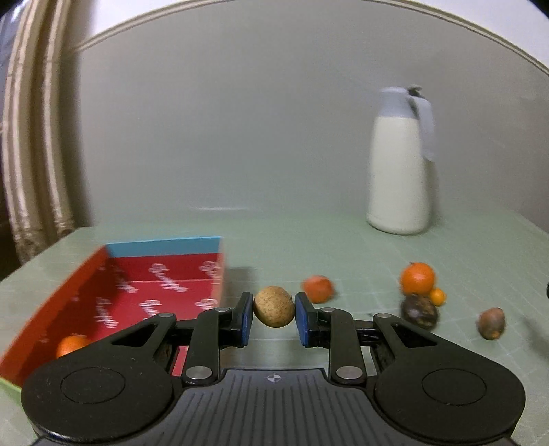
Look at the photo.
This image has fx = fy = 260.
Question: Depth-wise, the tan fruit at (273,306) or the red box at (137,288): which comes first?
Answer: Out of the tan fruit at (273,306) and the red box at (137,288), closest to the camera is the tan fruit.

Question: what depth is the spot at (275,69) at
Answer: The range from the camera to the spot at (275,69) is 459mm.

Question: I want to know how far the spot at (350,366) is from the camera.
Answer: The distance between the lens and the spot at (350,366) is 63mm.

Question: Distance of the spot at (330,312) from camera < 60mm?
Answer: no

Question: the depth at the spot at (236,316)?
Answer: The distance from the camera to the spot at (236,316) is 107mm.

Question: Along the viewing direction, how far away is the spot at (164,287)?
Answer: The scene depth at the spot at (164,287) is 298mm.

